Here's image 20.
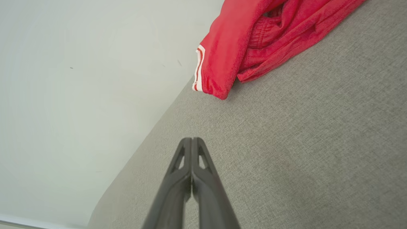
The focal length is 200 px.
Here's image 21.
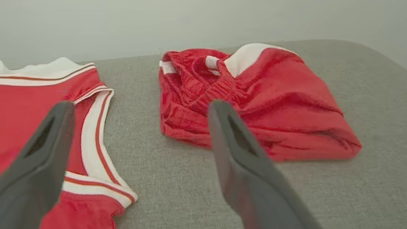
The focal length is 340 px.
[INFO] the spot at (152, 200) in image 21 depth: 25.5 cm
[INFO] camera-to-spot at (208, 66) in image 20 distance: 25.4 cm
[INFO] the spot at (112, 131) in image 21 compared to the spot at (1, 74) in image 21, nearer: the spot at (112, 131) in image 21
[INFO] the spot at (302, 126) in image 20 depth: 17.3 cm
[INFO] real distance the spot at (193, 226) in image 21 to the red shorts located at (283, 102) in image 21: 13.2 cm
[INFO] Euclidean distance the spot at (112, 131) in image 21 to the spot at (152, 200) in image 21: 8.7 cm
